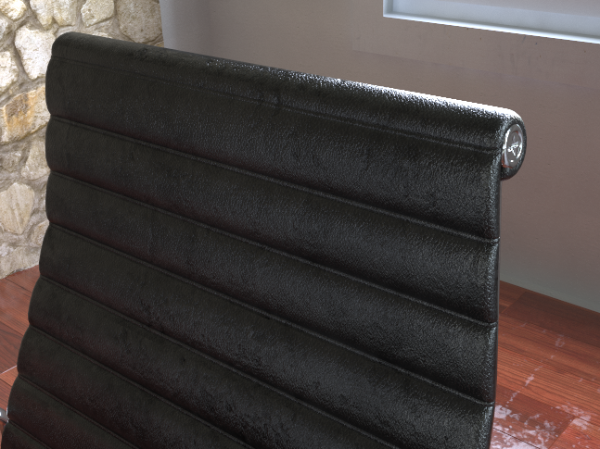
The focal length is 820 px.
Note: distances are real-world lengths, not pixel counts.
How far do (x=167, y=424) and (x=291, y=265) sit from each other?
0.62 ft

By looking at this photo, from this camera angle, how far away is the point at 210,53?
2872mm

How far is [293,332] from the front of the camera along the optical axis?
0.58 metres

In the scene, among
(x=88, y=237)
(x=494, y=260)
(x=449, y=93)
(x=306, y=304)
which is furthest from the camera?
(x=449, y=93)

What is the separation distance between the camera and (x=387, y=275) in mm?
517

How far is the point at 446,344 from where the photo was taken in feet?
1.65

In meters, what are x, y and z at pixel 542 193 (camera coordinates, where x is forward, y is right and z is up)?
(2.23, 0.65, 0.09)

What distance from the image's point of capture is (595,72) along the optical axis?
202cm

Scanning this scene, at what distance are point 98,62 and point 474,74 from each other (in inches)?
68.2

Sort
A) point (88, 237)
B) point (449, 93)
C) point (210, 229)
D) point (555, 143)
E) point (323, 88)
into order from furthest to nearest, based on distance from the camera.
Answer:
point (449, 93)
point (555, 143)
point (88, 237)
point (210, 229)
point (323, 88)

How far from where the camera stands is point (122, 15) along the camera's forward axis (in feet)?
8.27

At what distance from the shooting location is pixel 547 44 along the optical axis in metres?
2.07

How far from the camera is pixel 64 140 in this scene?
0.70 meters

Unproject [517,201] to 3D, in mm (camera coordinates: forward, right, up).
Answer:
(2292, 605, 65)

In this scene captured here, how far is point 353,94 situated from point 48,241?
37 centimetres

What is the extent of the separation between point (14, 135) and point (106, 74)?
1.82 m

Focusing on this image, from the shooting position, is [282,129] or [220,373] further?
[220,373]

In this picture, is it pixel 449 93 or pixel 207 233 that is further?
pixel 449 93

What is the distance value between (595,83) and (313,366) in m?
1.68

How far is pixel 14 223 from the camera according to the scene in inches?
95.1

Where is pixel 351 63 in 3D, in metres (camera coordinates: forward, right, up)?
(2.50, 0.16, 0.49)

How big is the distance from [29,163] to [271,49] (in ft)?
2.82

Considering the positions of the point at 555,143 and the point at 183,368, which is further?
the point at 555,143
